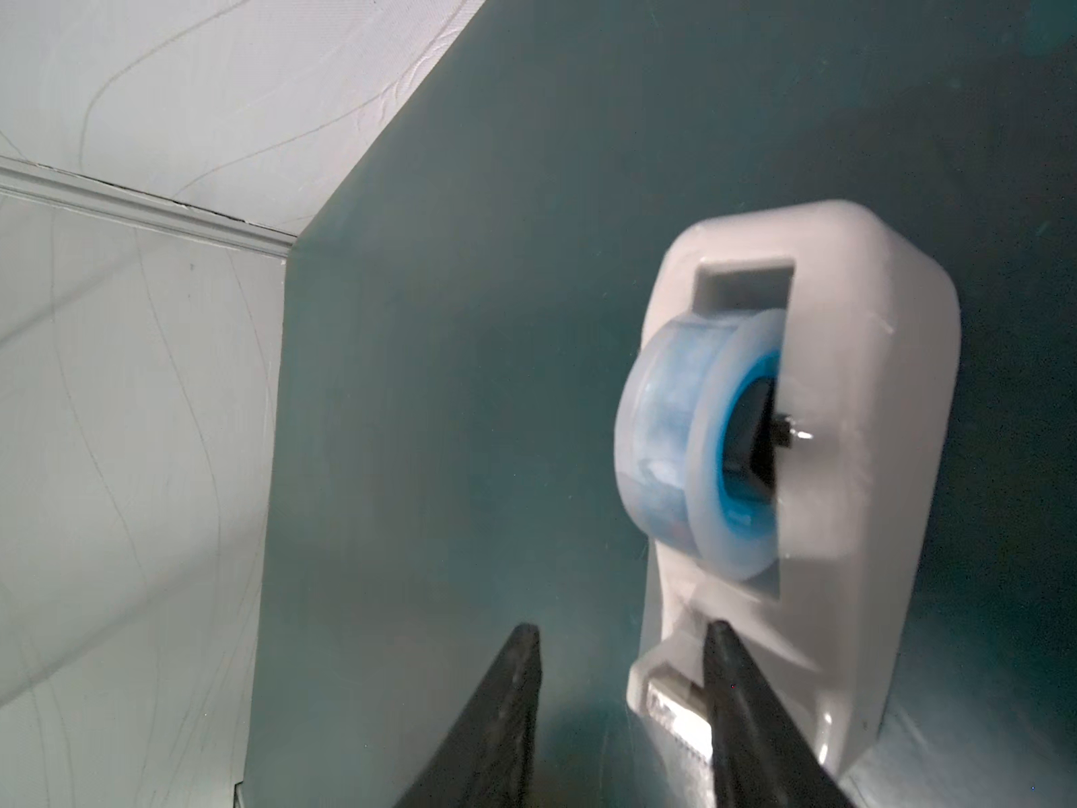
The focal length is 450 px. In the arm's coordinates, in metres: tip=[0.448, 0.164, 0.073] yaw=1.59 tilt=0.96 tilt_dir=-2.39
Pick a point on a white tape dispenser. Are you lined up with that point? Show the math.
White tape dispenser: pixel (862, 419)
Where the gripper would land if lowered straight down: (689, 624)
Offset right in the image ≈ 0.049 m
Offset up in the image ≈ 0.043 m
Image right, in the arm's axes = (cos(yaw), sin(yaw)) = (cos(1.59), sin(1.59)) = (-0.019, 1.000)
Image up, in the arm's axes = (-sin(yaw), cos(yaw)) = (-1.000, -0.019)
Move = offset right × image right + offset up × image up = 0.049 × (-0.019, 1.000) + 0.043 × (-1.000, -0.019) = (-0.044, 0.048) m
Target = tip + move = (0.448, 0.164) + (-0.044, 0.048) = (0.404, 0.212) m
Distance to move = √((-0.044)² + 0.048²) = 0.065 m
Lined up (within 0.02 m)? 0.065 ≥ 0.02, so no
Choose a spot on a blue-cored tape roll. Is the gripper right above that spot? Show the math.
Blue-cored tape roll: pixel (680, 433)
Where the gripper would land if lowered straight down: (689, 624)
Offset right in the image ≈ 0.024 m
Offset up in the image ≈ 0.042 m
Image right, in the arm's axes = (cos(yaw), sin(yaw)) = (cos(1.59), sin(1.59)) = (-0.019, 1.000)
Image up, in the arm's axes = (-sin(yaw), cos(yaw)) = (-1.000, -0.019)
Move = offset right × image right + offset up × image up = 0.024 × (-0.019, 1.000) + 0.042 × (-1.000, -0.019) = (-0.042, 0.023) m
Target = tip + move = (0.448, 0.164) + (-0.042, 0.023) = (0.406, 0.187) m
Distance to move = √((-0.042)² + 0.023²) = 0.048 m
Lined up (within 0.02 m)? 0.048 ≥ 0.02, so no
